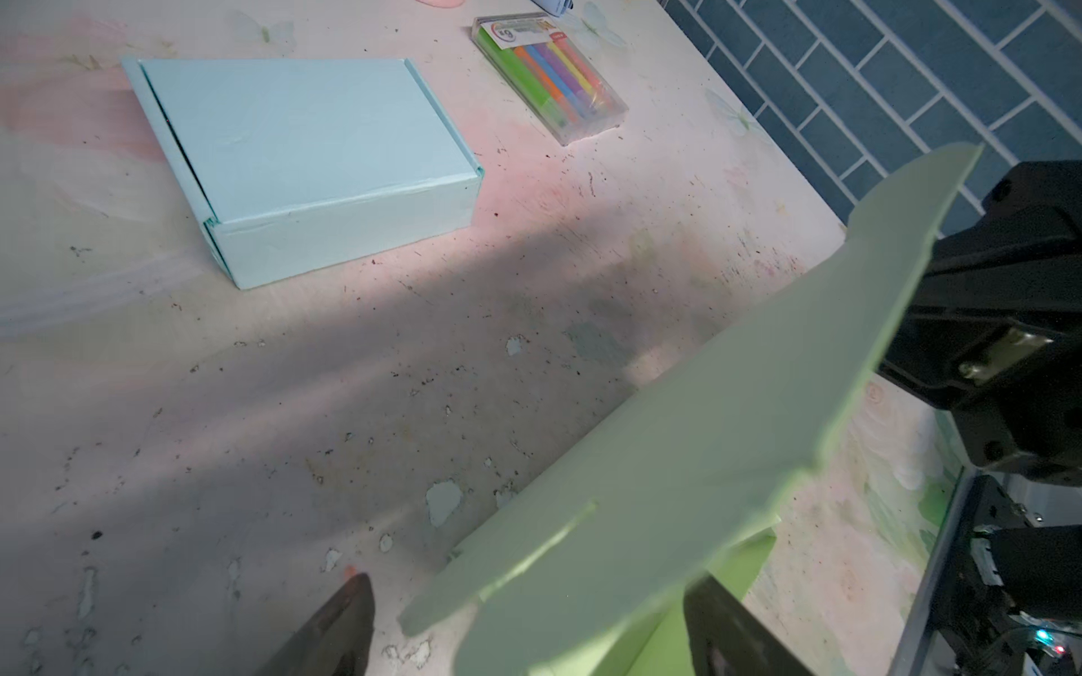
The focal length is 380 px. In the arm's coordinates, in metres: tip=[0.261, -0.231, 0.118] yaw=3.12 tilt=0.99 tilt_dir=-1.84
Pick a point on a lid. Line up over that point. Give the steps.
Lid: at (295, 132)
Where the gripper would land: (443, 586)
Error right in the image ~ -0.108 m
Error up in the image ~ 0.204 m
Image right, in the arm's axes = (cos(yaw), sin(yaw)) = (cos(3.12), sin(3.12)) = (-1.000, 0.022)
Image up, in the arm's axes = (-sin(yaw), cos(yaw)) = (-0.022, -1.000)
Move = error right * image right + error up * image up = -0.108 * (-1.000, 0.022) + 0.204 * (-0.022, -1.000) = (0.104, -0.206) m
New position = tip + move = (0.261, -0.231) + (0.104, -0.206) = (0.365, -0.437) m
Distance to move = sqrt(0.104**2 + (-0.206)**2) = 0.231 m
Lined up before the move (within 0.02 m)? 0.231 >= 0.02, so no
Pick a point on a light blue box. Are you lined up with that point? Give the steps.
Light blue box: at (324, 165)
Where the gripper would land: (443, 586)
Error right in the image ~ -0.090 m
Error up in the image ~ 0.188 m
Image right, in the arm's axes = (cos(yaw), sin(yaw)) = (cos(3.12), sin(3.12)) = (-1.000, 0.022)
Image up, in the arm's axes = (-sin(yaw), cos(yaw)) = (-0.022, -1.000)
Move = error right * image right + error up * image up = -0.090 * (-1.000, 0.022) + 0.188 * (-0.022, -1.000) = (0.086, -0.190) m
New position = tip + move = (0.261, -0.231) + (0.086, -0.190) = (0.347, -0.421) m
Distance to move = sqrt(0.086**2 + (-0.190)**2) = 0.209 m
Lined up (within 0.02 m)? 0.209 >= 0.02, so no
